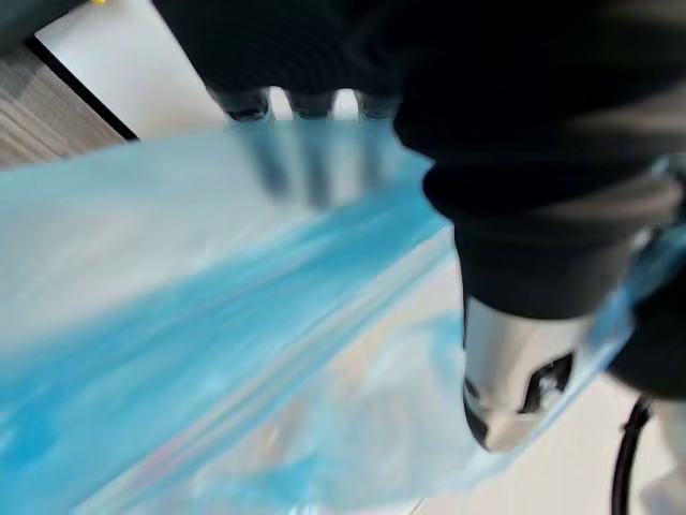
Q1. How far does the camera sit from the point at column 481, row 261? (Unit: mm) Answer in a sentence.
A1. The depth of the point at column 481, row 261 is 56 mm.

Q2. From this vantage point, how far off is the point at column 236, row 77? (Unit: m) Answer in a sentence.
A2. The point at column 236, row 77 appears at a camera distance of 0.07 m.

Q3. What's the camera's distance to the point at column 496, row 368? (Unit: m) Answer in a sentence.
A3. The point at column 496, row 368 lies at roughly 0.08 m from the camera.

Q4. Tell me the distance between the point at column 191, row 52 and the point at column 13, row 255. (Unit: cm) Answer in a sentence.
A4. The distance separating the point at column 191, row 52 and the point at column 13, row 255 is roughly 26 cm.

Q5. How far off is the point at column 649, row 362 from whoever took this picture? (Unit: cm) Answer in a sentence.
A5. Seen from the camera, the point at column 649, row 362 lies at a depth of 17 cm.

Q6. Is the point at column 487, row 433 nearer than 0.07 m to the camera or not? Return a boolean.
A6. False

